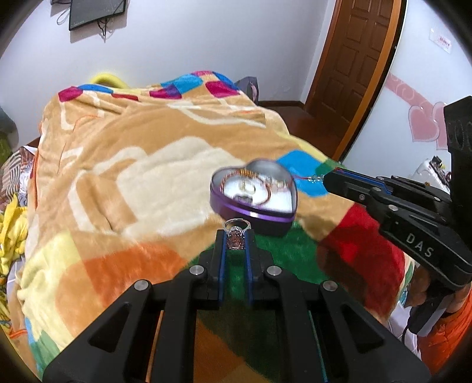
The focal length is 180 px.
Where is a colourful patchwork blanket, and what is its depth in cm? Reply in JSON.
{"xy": [147, 176], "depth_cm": 22.6}
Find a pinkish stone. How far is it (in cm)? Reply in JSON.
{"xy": [235, 242], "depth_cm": 12.2}
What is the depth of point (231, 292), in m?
0.142
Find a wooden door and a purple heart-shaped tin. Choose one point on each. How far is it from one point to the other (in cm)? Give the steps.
Wooden door: at (357, 59), depth ~ 108.0 cm
Purple heart-shaped tin: at (251, 211), depth ~ 17.4 cm
Offset in the image plane ~ 169.0 cm
Depth offset = 108.0 - 17.4 = 90.6 cm
Distance = sqrt(offset in the image plane**2 + depth offset**2) = sqrt(169.0**2 + 90.6**2) = 191.8 cm
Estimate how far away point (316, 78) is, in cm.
161.8
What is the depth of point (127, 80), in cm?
94.3
